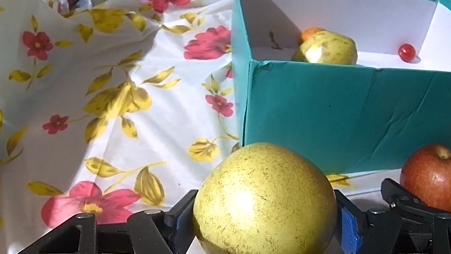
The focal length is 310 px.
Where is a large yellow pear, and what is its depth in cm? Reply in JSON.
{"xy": [264, 212], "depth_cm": 10.1}
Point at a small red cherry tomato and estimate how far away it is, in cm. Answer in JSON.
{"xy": [406, 51], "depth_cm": 39.3}
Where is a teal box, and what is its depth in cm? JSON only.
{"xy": [378, 116], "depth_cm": 20.7}
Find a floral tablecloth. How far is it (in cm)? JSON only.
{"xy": [54, 104], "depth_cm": 28.6}
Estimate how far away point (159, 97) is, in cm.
30.6
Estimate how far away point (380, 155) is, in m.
0.241
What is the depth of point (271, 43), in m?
0.388
